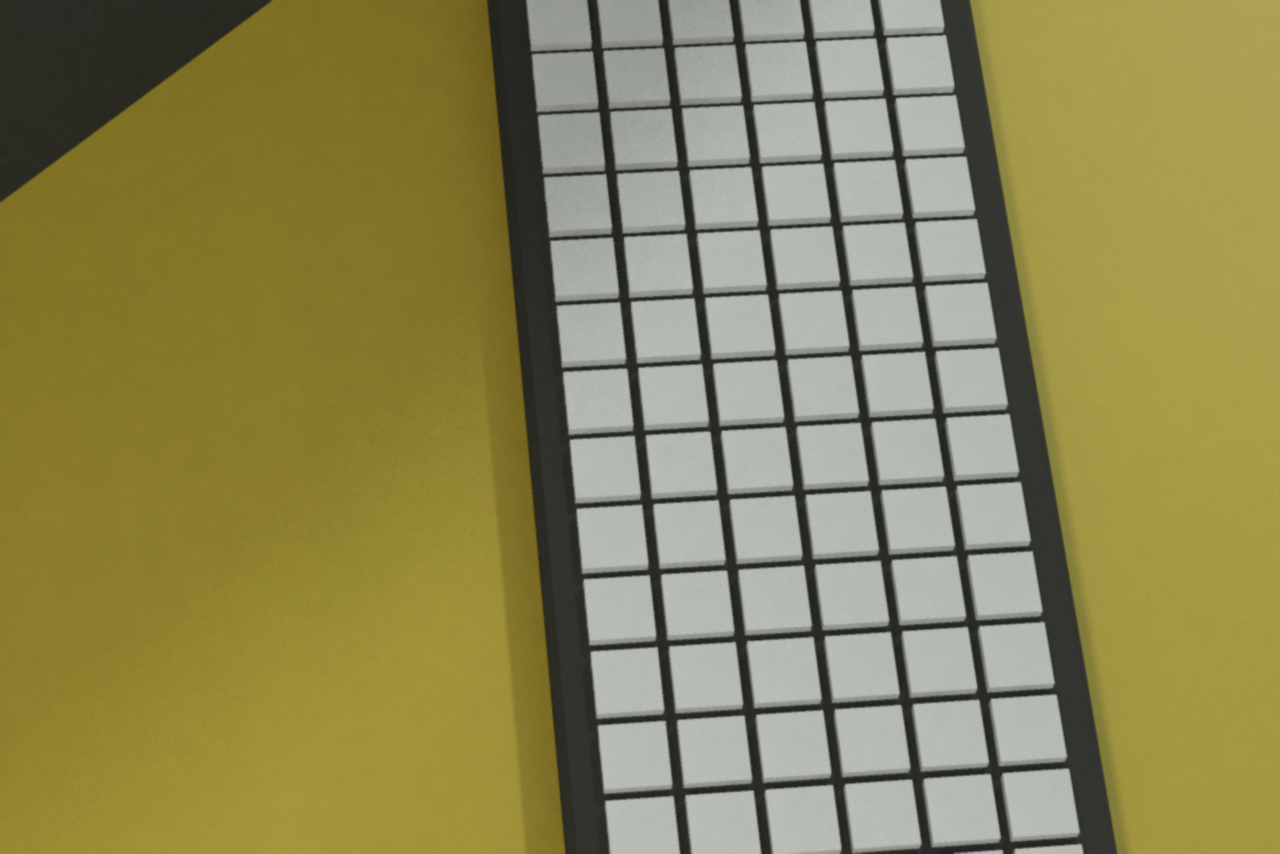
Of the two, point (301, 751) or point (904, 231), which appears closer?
point (301, 751)

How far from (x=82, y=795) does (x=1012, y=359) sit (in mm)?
256

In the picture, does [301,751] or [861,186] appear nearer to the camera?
[301,751]

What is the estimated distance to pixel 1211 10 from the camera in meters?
0.881

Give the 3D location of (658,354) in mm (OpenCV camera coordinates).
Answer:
(5, -18, 801)

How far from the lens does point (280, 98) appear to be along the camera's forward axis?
848 mm

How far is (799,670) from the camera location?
765 millimetres

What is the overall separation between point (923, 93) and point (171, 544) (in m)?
0.232

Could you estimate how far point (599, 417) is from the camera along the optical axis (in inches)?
31.19

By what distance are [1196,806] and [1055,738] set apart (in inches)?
1.66

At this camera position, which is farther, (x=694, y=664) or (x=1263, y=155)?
(x=1263, y=155)

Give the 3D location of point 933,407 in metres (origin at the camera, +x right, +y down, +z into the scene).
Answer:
(0.074, -0.005, 0.803)

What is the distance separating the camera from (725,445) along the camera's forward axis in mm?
791

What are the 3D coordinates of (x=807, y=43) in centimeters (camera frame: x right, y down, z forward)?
(4.5, -10.3, 85.0)

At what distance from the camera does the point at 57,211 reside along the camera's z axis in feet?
2.716

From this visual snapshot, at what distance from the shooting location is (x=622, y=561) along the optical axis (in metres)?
0.775

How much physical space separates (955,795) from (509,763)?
10.7 cm

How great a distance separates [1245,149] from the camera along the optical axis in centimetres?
86.1

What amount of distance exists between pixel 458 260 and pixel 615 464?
0.260 feet

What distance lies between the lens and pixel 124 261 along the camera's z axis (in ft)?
2.699

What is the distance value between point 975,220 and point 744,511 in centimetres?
10.5
